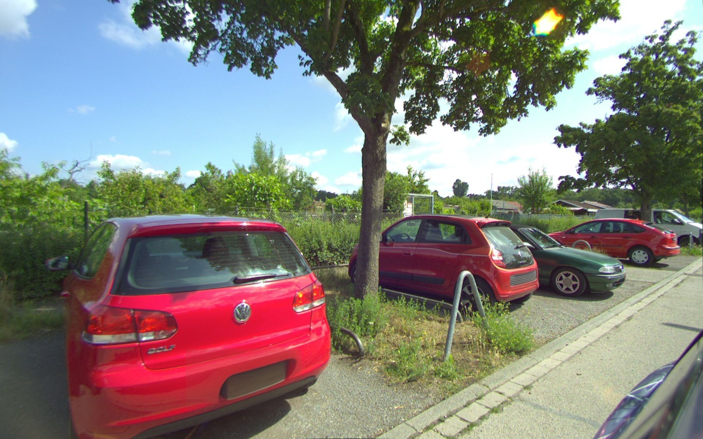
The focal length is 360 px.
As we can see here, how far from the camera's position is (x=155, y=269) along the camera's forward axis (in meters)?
3.43

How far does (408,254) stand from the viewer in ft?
21.5

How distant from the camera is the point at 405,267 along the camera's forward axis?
659 centimetres

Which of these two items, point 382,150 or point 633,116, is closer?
point 382,150

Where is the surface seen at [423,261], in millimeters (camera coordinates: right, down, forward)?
(1335, 775, 6293)

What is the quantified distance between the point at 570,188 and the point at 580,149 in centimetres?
254

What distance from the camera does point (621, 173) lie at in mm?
16909

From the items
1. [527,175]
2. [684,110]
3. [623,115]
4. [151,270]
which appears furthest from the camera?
[527,175]

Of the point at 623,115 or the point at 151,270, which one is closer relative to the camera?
the point at 151,270

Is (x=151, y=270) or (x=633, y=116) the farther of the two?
(x=633, y=116)

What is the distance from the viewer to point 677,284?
8.25 metres

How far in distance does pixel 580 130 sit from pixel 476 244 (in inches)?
598

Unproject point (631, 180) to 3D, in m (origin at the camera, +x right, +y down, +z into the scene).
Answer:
(13.07, -1.53, 16.67)

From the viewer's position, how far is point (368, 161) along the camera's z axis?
16.7ft

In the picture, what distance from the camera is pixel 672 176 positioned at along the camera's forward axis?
15.6 meters

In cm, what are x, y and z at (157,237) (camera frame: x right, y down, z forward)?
(-118, 14, 227)

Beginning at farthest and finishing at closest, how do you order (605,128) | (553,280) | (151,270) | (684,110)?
1. (605,128)
2. (684,110)
3. (553,280)
4. (151,270)

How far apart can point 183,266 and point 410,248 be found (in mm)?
3758

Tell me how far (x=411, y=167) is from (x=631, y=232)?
42.0 ft

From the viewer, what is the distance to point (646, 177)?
53.0 feet

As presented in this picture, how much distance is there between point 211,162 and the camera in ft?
59.9

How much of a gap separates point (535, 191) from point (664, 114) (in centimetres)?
1492

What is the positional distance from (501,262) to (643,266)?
8896 millimetres
